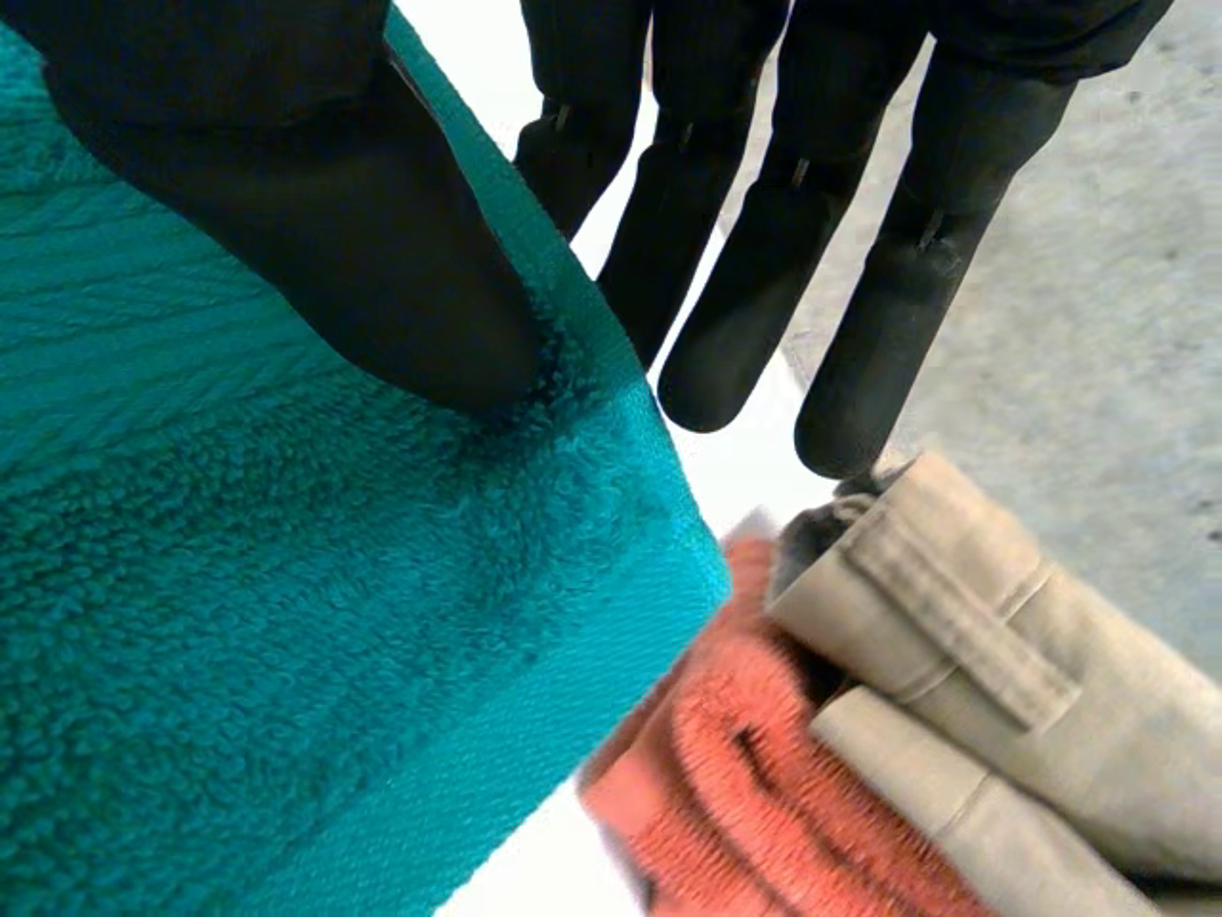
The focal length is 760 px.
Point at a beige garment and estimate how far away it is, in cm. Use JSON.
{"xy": [936, 600], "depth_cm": 16.3}
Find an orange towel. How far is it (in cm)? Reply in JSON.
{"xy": [739, 816], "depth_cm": 17.4}
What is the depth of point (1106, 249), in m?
0.480
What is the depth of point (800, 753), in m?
0.173
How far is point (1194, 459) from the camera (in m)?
0.495
